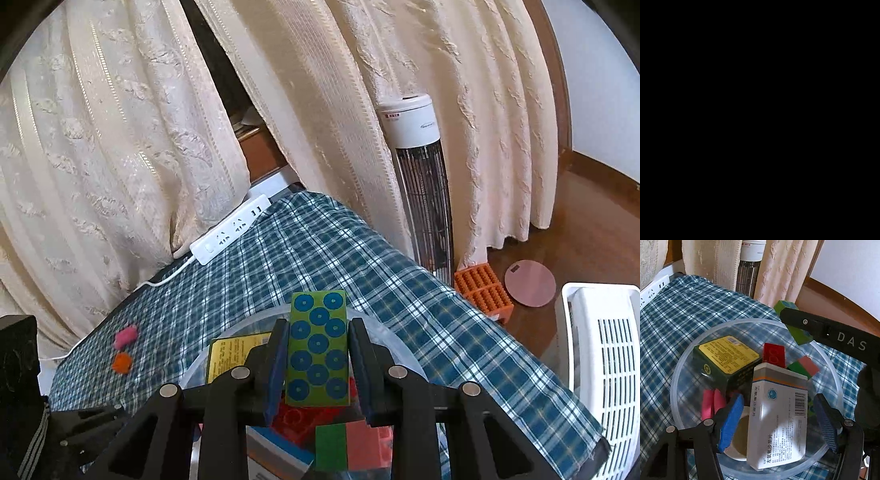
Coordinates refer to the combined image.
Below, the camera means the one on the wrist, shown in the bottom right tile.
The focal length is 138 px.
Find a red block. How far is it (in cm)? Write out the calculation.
Position in the image: (774, 354)
Edge pixels: (763, 353), (785, 357)
Span in the image = sqrt((785 - 763)**2 + (357 - 353)**2) = 22 px
True span ~ 3.1 cm
Distance = focal length * true span / span in the image = 138 * 3.1 / 22 = 19.4 cm
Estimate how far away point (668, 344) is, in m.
0.185
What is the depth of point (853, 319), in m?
2.012
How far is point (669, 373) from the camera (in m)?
0.161
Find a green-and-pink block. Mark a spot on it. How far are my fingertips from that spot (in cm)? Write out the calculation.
Where the fingertips would meet: pixel (777, 394), depth ~ 13.1 cm
Green-and-pink block: pixel (804, 367), depth ~ 18.7 cm
Forward = object depth - fingertip depth = 18.7 - 13.1 = 5.6 cm
Right of the fingertips ~ 3.7 cm
Down from the fingertips ~ -2.3 cm
Distance = sqrt(forward**2 + right**2 + down**2) = sqrt(5.6**2 + 3.7**2 + (-2.3)**2) = 7.1 cm
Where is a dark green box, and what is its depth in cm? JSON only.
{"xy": [726, 359], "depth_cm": 14.9}
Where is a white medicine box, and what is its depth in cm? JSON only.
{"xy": [779, 422], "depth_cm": 12.2}
